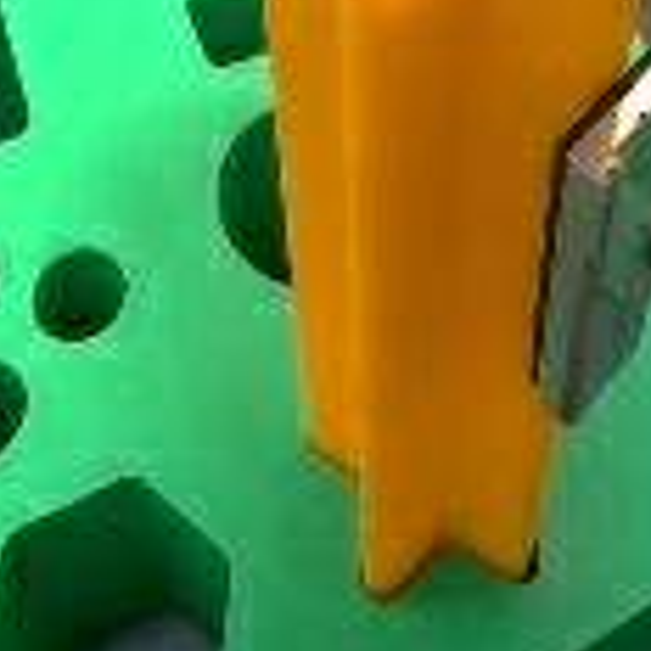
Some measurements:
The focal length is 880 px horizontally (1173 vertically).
closer one (point (98, 277), point (474, 227)):
point (474, 227)
farther from camera (point (418, 188) vs point (474, 479)):
point (474, 479)
distance camera to point (575, 631) (cm):
17.4
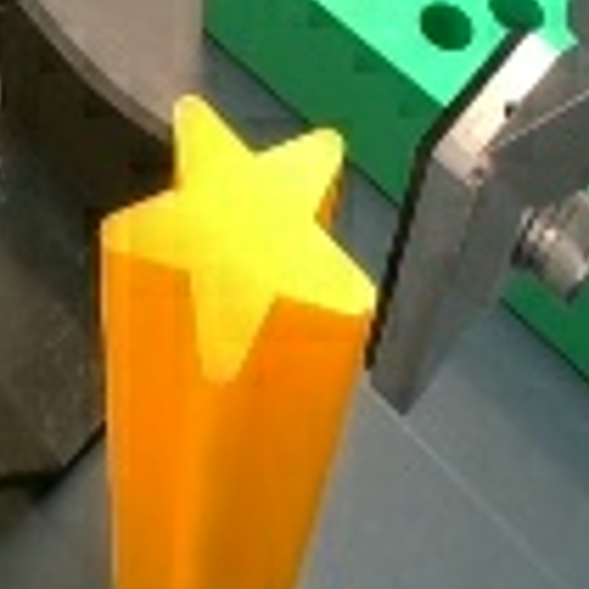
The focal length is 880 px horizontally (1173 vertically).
closer one (point (131, 333), point (344, 232)):
point (131, 333)
farther from camera (point (401, 524) vs point (277, 244)):
point (401, 524)
distance camera to point (328, 53) (cm):
36.5
